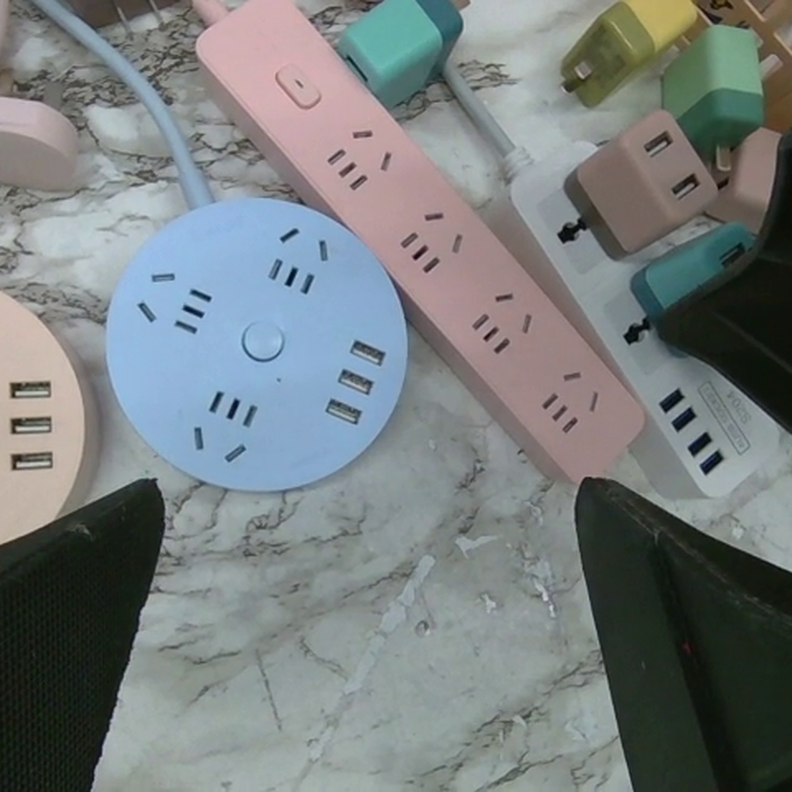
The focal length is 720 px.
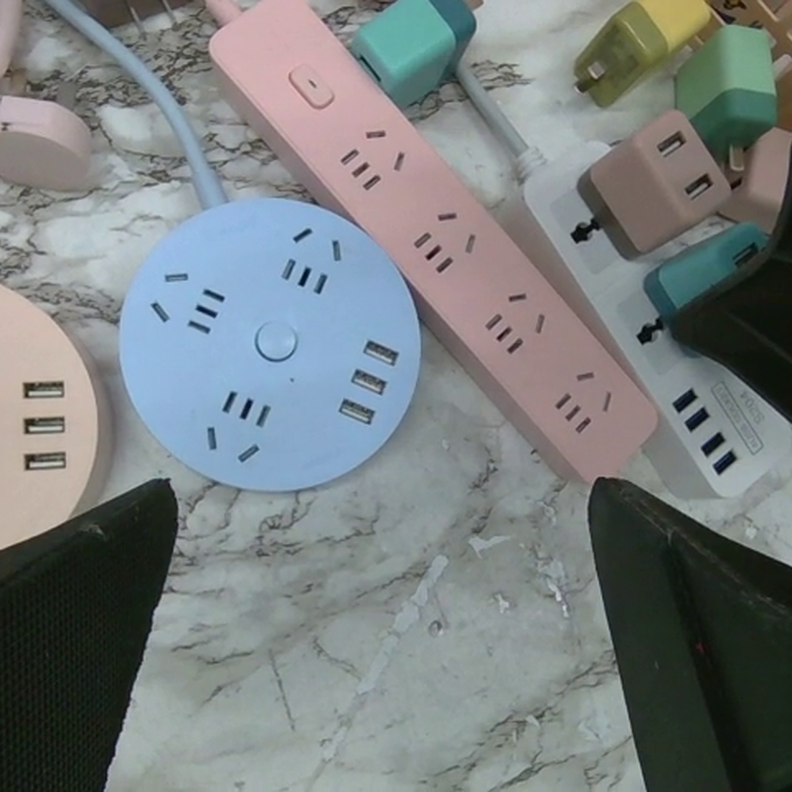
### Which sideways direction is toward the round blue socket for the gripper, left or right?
left

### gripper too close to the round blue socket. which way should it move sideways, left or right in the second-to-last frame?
right

